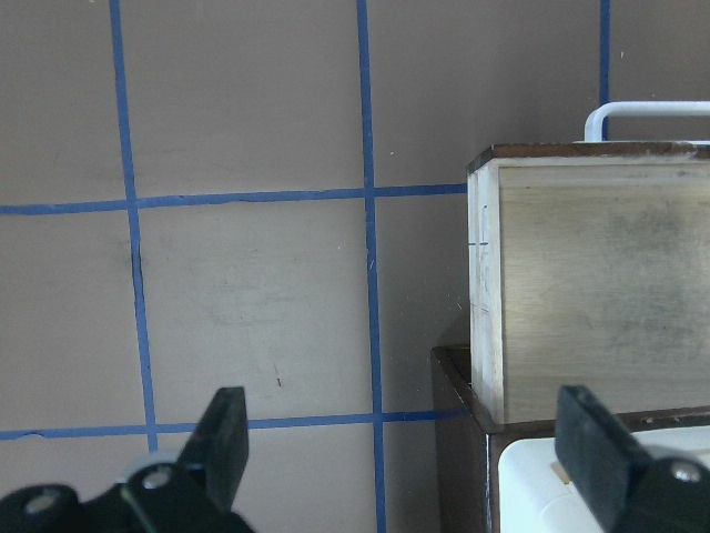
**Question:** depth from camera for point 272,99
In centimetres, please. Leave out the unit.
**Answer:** 51.4

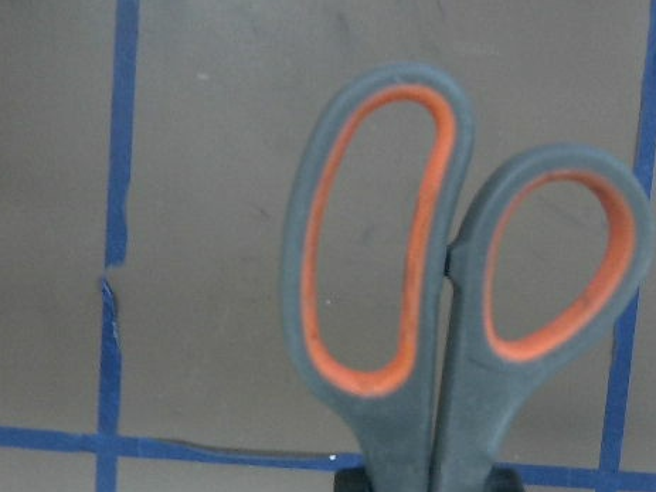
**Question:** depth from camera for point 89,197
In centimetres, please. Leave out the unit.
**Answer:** 31.1

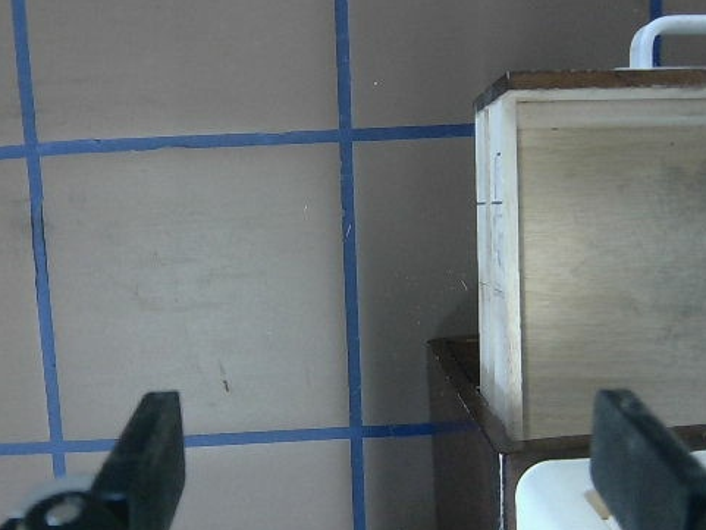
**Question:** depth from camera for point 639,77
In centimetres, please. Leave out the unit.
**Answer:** 34.5

